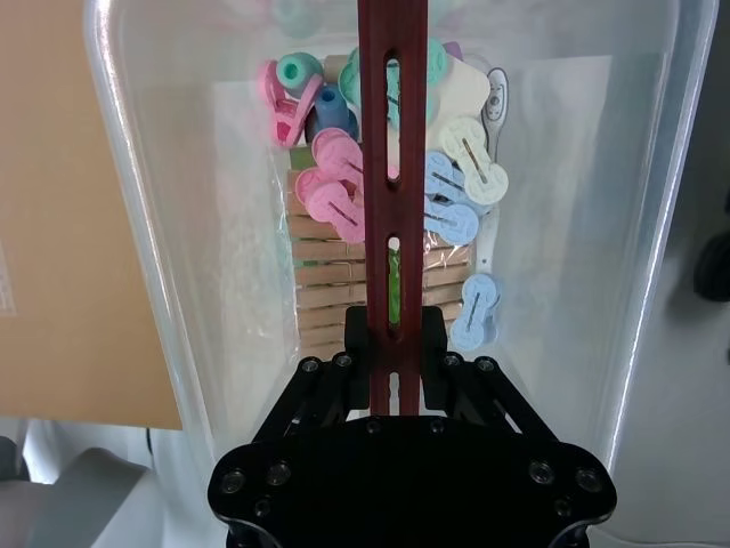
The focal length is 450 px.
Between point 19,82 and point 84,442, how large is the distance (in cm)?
52.5

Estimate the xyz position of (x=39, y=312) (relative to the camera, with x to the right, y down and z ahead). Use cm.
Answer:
(-33.9, 3.9, 46.5)

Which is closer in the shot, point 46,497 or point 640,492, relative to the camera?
point 46,497

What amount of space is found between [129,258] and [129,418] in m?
0.195

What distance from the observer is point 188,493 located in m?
0.602

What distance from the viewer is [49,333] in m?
0.473

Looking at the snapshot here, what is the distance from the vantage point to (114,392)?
0.496 metres

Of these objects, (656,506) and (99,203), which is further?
(656,506)

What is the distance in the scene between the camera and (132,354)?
1.572 feet

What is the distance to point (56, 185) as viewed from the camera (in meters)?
0.419

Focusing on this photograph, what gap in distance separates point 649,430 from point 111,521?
1169 mm

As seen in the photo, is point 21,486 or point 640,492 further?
point 640,492

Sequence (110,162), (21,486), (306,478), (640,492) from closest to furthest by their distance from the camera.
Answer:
1. (306,478)
2. (110,162)
3. (21,486)
4. (640,492)

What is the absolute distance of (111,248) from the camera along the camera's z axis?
0.439 metres

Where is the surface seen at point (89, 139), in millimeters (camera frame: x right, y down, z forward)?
(-249, -123, 404)

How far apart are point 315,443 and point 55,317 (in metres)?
0.467

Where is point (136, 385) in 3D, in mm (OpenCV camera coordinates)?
(-251, 122, 492)

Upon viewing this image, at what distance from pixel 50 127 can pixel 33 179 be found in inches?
2.15

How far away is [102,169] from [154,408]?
264 mm

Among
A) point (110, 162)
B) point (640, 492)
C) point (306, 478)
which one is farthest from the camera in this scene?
point (640, 492)

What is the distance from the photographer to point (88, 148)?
0.407 m

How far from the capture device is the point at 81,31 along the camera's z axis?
0.374 m

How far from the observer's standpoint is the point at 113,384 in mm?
493
